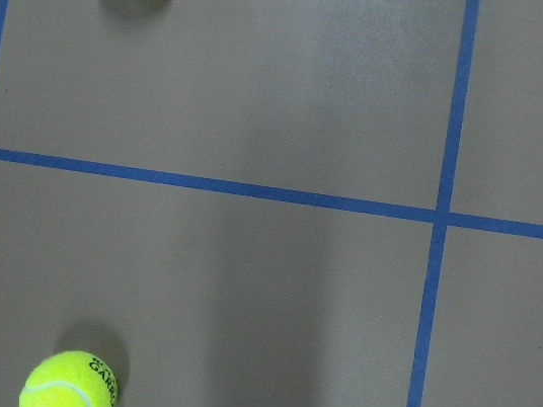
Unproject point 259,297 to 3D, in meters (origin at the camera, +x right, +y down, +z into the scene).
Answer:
(-0.009, 0.075, 0.372)

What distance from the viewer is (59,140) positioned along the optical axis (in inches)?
15.90

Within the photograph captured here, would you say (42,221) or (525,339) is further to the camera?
(42,221)

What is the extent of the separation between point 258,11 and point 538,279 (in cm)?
30.2

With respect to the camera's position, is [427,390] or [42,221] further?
[42,221]

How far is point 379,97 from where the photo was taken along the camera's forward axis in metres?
0.369

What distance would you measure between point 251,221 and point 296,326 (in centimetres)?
9.0

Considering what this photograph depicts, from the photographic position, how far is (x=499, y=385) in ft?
1.128

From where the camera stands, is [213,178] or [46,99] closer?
[213,178]

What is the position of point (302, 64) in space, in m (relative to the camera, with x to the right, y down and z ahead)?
(0.025, -0.113, 0.379)

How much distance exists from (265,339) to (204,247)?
8.9 cm

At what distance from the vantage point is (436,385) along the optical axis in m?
0.350

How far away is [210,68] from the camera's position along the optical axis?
390 mm

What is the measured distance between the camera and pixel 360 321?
0.360 m

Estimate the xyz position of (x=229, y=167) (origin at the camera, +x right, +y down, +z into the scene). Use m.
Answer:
(-0.034, -0.029, 0.382)

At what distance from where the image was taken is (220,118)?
385 mm

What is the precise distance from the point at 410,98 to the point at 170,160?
0.653ft

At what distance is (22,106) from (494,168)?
0.396 meters

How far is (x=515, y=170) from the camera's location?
1.155ft

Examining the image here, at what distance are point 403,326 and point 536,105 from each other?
0.194m

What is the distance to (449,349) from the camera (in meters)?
0.350
